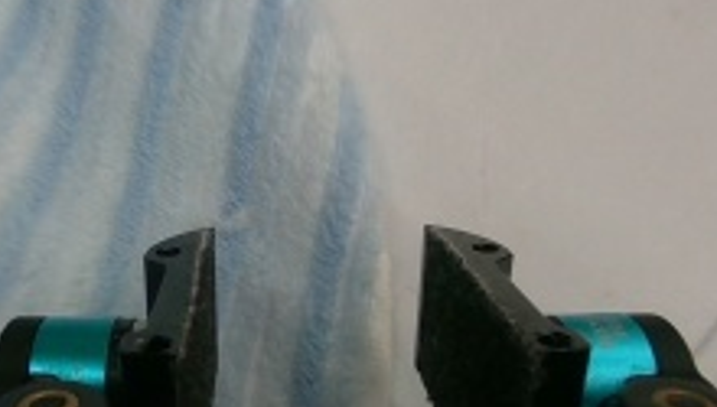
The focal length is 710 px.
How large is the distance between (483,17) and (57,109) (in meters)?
0.090

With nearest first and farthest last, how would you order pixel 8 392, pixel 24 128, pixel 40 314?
pixel 8 392, pixel 40 314, pixel 24 128

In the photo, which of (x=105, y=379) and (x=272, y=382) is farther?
(x=272, y=382)

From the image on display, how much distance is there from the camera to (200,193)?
0.128 m

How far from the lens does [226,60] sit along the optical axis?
145 millimetres

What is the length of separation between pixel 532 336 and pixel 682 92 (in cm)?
9.6

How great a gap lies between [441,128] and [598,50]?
0.039 meters

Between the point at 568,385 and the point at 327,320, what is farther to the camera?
the point at 327,320

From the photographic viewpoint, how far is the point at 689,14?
0.533 ft

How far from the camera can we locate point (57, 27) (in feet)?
0.475

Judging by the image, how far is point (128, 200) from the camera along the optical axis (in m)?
0.126

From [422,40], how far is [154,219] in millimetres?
67

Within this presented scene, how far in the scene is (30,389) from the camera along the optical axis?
66mm

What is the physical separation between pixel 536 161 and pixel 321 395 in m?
0.061

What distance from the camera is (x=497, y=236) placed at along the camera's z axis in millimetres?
131

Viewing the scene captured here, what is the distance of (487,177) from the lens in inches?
5.38

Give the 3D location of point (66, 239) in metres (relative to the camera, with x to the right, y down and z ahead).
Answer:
(-0.052, 0.006, 0.121)

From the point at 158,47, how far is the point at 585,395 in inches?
4.25

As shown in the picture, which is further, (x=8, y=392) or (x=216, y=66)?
(x=216, y=66)

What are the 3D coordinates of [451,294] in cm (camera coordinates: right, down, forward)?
(1.1, 1.2, 9.1)

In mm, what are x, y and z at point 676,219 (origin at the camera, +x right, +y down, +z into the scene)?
(56, 3, 136)

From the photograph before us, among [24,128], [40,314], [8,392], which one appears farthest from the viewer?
[24,128]

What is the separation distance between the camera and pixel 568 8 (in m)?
0.160
